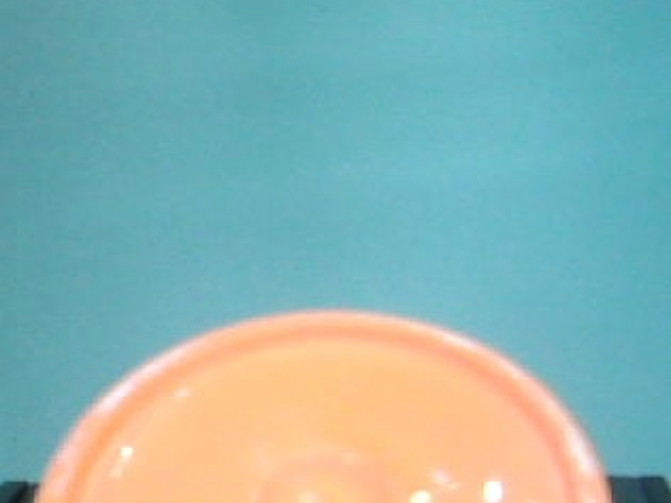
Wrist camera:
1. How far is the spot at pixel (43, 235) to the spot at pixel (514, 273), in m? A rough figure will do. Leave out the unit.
0.7
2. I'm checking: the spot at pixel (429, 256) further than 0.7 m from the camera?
yes
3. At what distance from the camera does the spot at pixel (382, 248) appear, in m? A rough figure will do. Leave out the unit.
1.6
